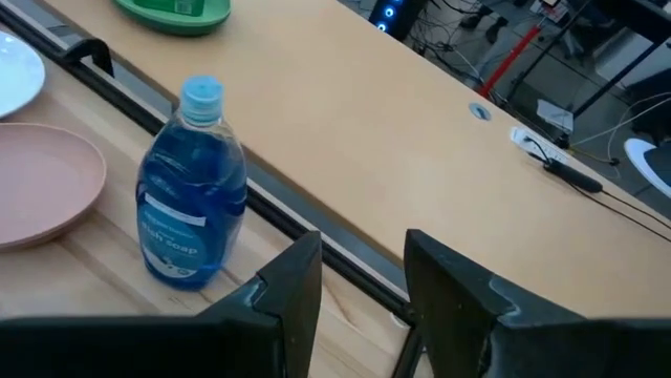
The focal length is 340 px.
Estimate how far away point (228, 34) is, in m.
0.77
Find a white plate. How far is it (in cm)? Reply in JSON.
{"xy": [22, 66], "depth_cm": 51.4}
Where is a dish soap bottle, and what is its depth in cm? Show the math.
Pixel: (192, 176)
Edge pixels: (137, 183), (245, 183)
Apparent size = 245 - 137 = 108 px
Physical size ≈ 9.4 cm
Depth = focal length × physical size / apparent size = 340 × 9.4 / 108 = 29.6 cm
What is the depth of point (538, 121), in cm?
256.5
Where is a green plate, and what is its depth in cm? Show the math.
Pixel: (173, 24)
Edge pixels: (131, 17), (226, 17)
Apparent size = 226 - 131 = 95 px
Physical size ≈ 18.6 cm
Depth = focal length × physical size / apparent size = 340 × 18.6 / 95 = 66.6 cm
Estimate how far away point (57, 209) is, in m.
0.42
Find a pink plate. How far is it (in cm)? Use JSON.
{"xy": [52, 163], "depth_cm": 45.5}
